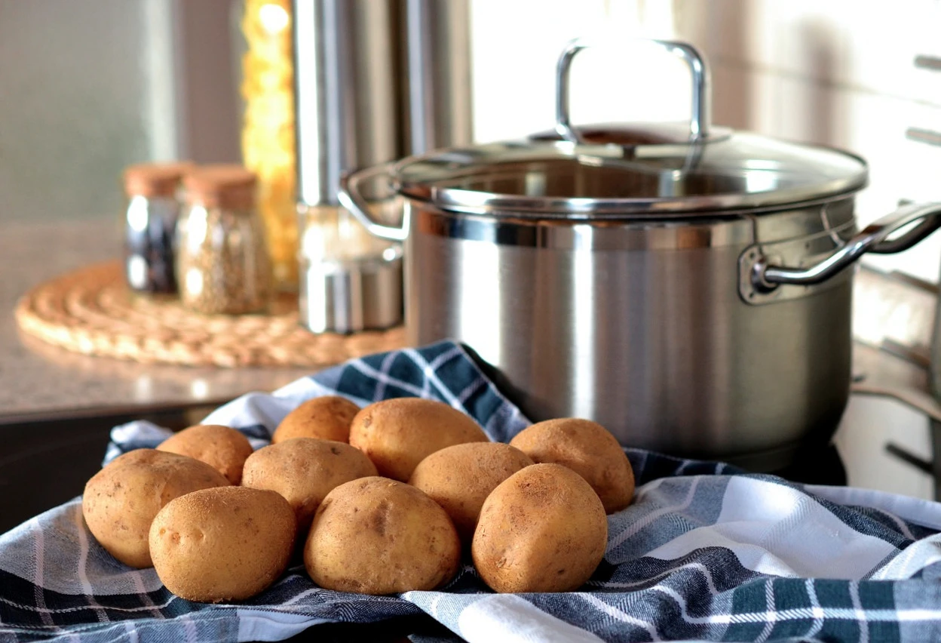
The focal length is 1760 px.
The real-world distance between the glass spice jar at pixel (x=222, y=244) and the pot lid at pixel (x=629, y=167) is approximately 1.4 ft.
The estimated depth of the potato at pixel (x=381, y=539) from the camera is 2.5 ft.
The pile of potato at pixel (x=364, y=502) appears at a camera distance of 2.5 ft.
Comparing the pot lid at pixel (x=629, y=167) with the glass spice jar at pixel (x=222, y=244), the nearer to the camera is the pot lid.
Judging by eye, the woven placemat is 4.1 ft from the camera.
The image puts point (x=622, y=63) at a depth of 4.6 ft.
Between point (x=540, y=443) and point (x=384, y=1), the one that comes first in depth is point (x=540, y=443).
